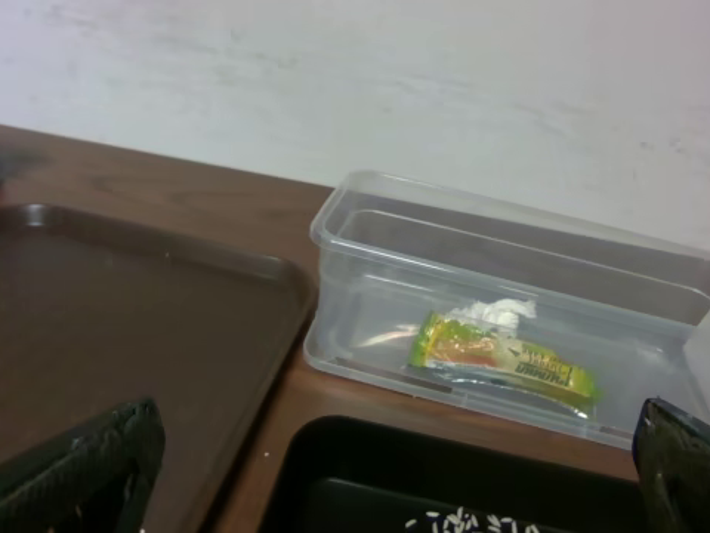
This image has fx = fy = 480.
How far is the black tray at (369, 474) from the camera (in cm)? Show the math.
True size ~ 16.3 cm
Opposite edges: (280, 475), (596, 475)
Size in the image = 596 - 280 = 316 px
Depth = focal length * true size / size in the image = 480 * 16.3 / 316 = 24.8 cm
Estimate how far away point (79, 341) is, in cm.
31.5
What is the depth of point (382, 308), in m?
0.313
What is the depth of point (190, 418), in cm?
28.2
